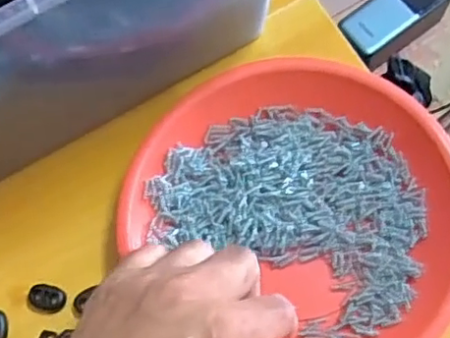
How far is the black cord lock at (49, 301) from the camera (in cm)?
35.5
